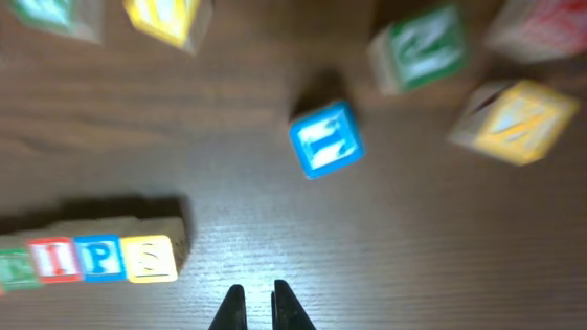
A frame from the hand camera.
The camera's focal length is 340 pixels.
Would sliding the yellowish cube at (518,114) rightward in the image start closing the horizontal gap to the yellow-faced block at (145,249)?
no
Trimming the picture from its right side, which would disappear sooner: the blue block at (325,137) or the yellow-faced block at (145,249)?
the blue block
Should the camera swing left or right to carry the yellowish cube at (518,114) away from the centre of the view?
left
